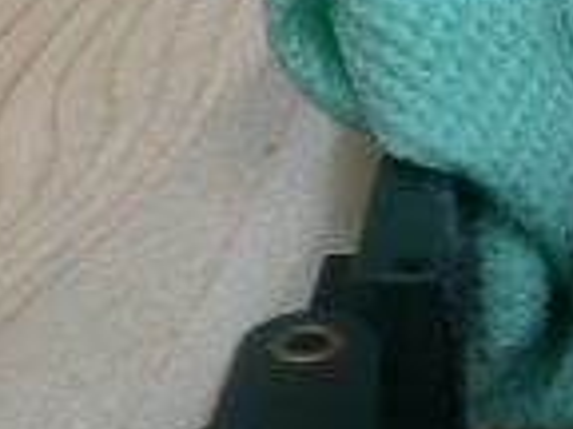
Locate a green cloth and estimate the distance from the camera (meters).
=> (523, 129), 0.091 meters
Can you tell me whether the spot at pixel (256, 117) or the spot at pixel (459, 407) is closer to the camera?
=> The spot at pixel (459, 407), I think.
How far away does the spot at pixel (137, 367) sit from the point where this was shot?
=> The spot at pixel (137, 367) sits about 0.111 meters away.
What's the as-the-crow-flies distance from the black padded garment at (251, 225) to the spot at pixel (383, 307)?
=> I can't spot any black padded garment.
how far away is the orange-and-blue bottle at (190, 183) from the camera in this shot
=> This image doesn't seem to have an orange-and-blue bottle in it.
